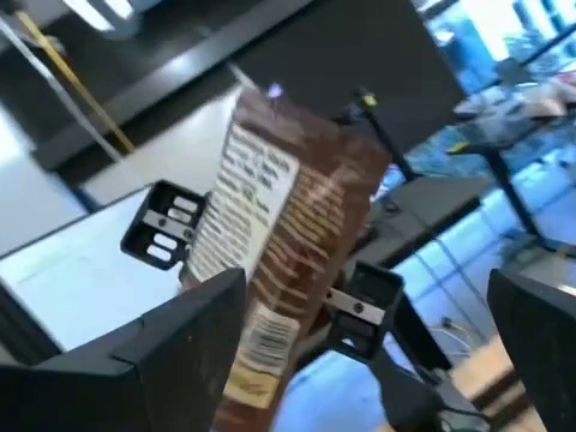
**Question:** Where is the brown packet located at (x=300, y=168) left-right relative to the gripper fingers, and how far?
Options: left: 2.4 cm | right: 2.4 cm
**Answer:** left: 2.4 cm

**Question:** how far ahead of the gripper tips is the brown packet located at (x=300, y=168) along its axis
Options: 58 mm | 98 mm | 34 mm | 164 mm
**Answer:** 58 mm

